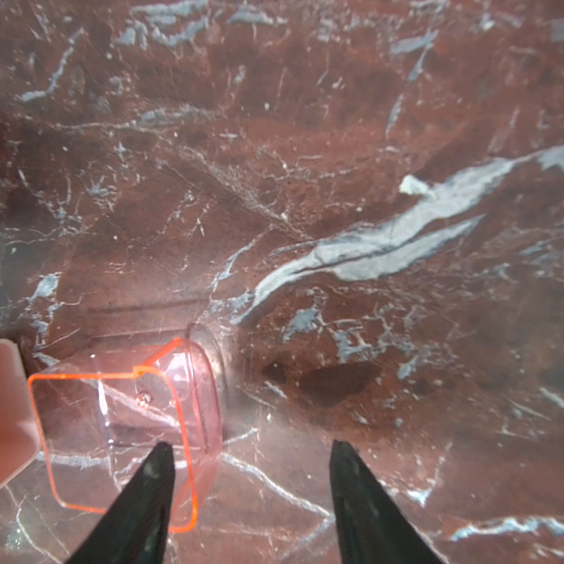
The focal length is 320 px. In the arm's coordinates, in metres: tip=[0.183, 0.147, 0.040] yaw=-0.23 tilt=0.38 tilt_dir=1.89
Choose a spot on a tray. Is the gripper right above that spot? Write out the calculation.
Tray: at (129, 430)
Spot straight below the gripper: (269, 401)
Error right in the picture ~ -0.064 m
Error up in the picture ~ -0.021 m
Picture right, in the arm's axes = (cos(yaw), sin(yaw)) = (cos(-0.23), sin(-0.23)) = (0.974, -0.228)
Picture up, in the arm's axes = (-sin(yaw), cos(yaw)) = (0.228, 0.974)
Move = error right * picture right + error up * picture up = -0.064 * (0.974, -0.228) + (-0.021) * (0.228, 0.974) = (-0.067, -0.006) m
Target = tip + move = (0.183, 0.147) + (-0.067, -0.006) = (0.116, 0.141) m
Distance to move = sqrt((-0.067)**2 + (-0.006)**2) = 0.067 m
Lined up (within 0.02 m)? 0.067 >= 0.02, so no
